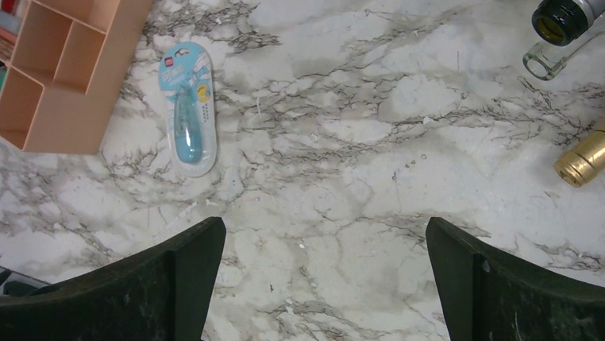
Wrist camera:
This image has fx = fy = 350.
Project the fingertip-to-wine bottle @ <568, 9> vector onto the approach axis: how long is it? Approx. 4.1 inches.
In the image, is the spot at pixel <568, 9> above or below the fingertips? Above.
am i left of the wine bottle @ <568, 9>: Yes.
